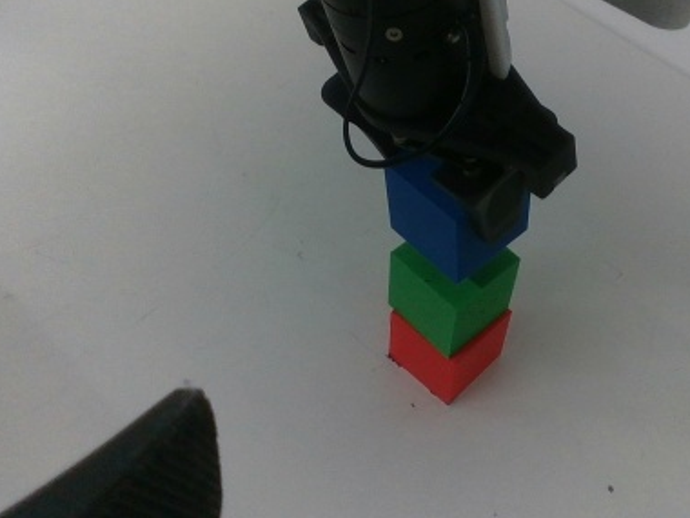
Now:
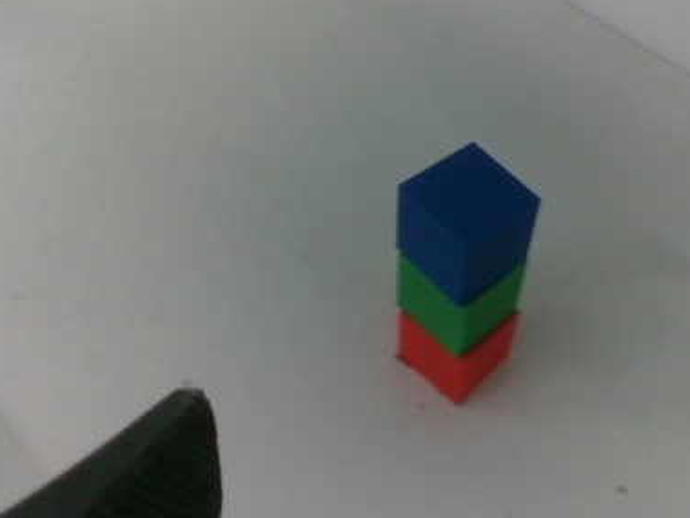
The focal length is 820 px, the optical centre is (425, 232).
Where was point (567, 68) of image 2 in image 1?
[561, 69]
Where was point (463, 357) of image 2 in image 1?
[455, 356]
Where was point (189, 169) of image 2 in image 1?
[182, 168]
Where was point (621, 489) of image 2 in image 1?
[614, 490]
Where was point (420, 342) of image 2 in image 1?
[411, 341]
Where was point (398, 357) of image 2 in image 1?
[389, 356]
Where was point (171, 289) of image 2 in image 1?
[163, 288]
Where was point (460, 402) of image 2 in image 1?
[451, 402]
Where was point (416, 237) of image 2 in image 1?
[408, 234]
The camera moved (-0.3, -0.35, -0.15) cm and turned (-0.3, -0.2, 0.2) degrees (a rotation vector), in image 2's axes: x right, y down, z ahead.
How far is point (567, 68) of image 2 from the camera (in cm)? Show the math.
Match in image 1: (561, 69)
Lens distortion: small
Corrected for the turn = (561, 69) rotated by (0.3, 0.2, -0.2) degrees = (564, 64)
Shift in y = 64 − 68 = -4 px, too small to triangulate
Depth by eye ≈ 68.0 cm
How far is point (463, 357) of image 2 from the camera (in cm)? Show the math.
Match in image 1: (455, 356)
Lens distortion: small
Corrected for the turn = (455, 356) rotated by (0.3, 0.2, -0.2) degrees = (458, 352)
Shift in x = 458 − 463 = -5 px, too small to triangulate
Depth by eye ≈ 45.5 cm
